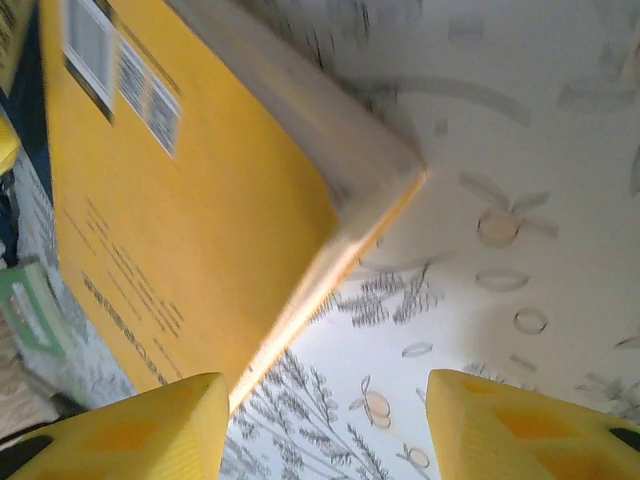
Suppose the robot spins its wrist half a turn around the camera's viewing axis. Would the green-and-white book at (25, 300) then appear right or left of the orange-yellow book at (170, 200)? Right
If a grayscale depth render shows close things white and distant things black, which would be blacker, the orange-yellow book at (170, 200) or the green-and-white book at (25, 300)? The green-and-white book
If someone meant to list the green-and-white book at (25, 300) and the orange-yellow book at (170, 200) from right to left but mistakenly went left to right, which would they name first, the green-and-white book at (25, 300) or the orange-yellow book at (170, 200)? The green-and-white book
